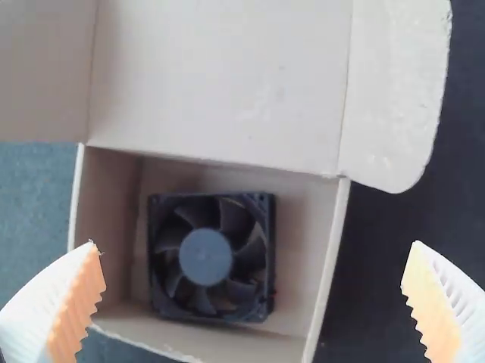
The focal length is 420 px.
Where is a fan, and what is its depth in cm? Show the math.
Position in the image: (208, 258)
Endpoints: (150, 257), (273, 257)
Size in the image = 273 - 150 = 123 px
Real size: about 9.5 cm
Distance = focal length * real size / size in the image = 420 * 9.5 / 123 = 32.4 cm
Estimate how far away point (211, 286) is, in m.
0.309
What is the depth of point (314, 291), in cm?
31.4
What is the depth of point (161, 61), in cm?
23.4
